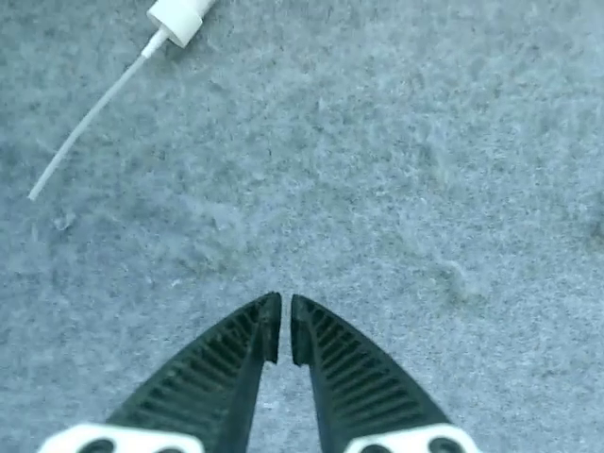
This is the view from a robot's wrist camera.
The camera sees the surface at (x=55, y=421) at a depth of 23.2 cm.
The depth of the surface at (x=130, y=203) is 22.9 cm.
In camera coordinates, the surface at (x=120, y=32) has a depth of 22.9 cm.
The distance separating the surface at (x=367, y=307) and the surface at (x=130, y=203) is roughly 13.9 cm.
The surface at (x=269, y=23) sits 22.9 cm from the camera.
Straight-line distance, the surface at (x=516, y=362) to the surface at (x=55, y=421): 25.2 cm.
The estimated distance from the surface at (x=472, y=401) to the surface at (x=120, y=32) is 27.3 cm.
